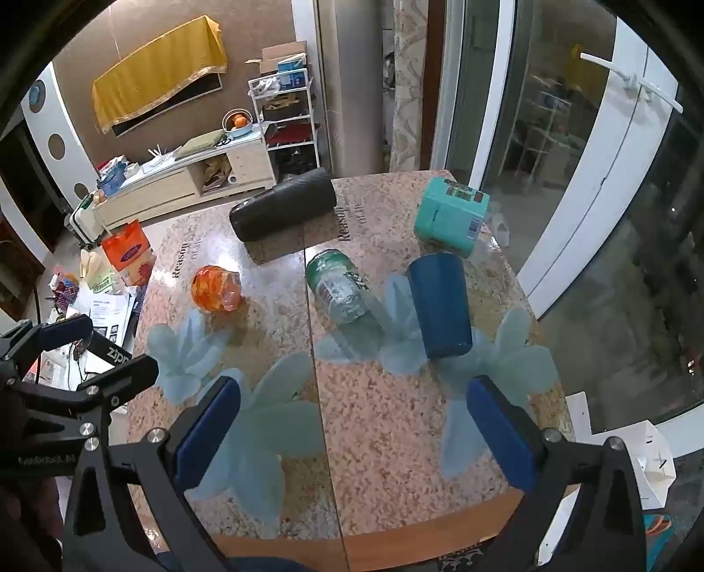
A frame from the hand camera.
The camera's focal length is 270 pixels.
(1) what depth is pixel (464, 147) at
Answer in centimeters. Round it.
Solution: about 142 centimeters
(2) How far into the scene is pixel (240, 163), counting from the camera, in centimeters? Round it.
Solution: about 152 centimeters
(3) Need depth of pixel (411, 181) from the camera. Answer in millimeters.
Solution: about 513 millimeters
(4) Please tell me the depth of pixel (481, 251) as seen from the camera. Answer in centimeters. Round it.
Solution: about 41 centimeters
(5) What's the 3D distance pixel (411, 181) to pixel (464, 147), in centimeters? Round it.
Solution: about 130 centimeters
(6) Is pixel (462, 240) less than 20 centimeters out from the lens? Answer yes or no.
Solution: no
